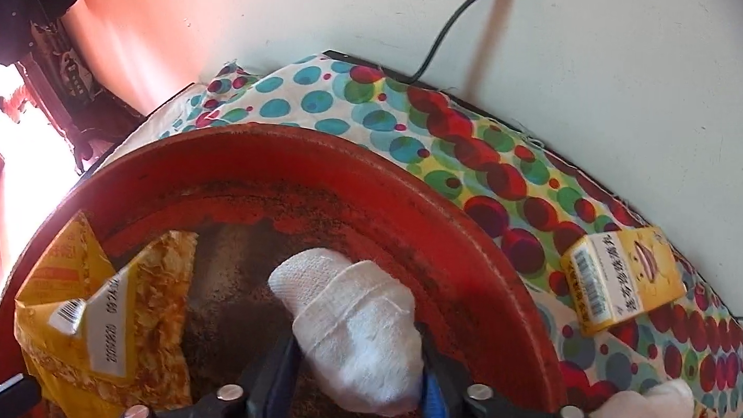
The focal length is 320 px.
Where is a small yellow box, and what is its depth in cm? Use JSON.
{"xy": [621, 281], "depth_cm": 12.3}
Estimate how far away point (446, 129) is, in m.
0.20
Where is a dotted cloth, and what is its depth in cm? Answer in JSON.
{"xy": [459, 129], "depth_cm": 19.9}
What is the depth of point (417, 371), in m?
0.09
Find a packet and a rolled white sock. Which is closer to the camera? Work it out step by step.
Packet: at (92, 312), depth ≈ 7.2 cm
Rolled white sock: at (354, 328), depth ≈ 9.5 cm
Comparison: 7.2 < 9.5
Answer: packet
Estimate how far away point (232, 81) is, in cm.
31.5
